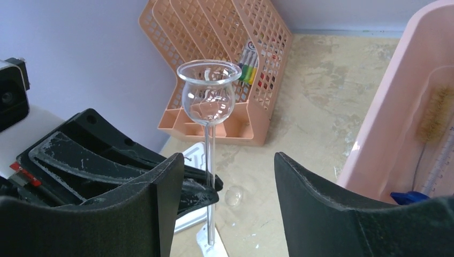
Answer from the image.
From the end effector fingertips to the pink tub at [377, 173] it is 23 cm.
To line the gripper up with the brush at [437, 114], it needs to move 30 cm right.
